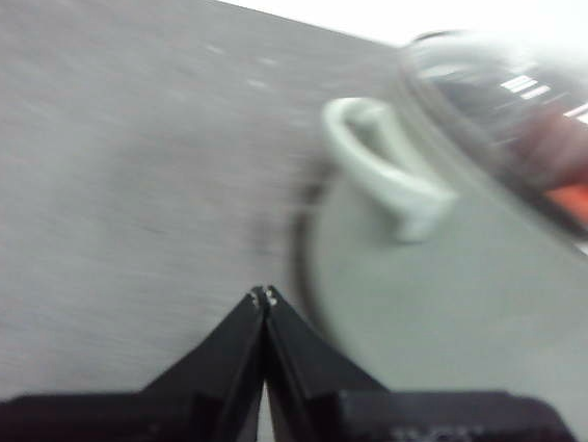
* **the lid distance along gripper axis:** 206 millimetres.
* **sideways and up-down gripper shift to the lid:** Right: 178 millimetres / up: 7 millimetres.
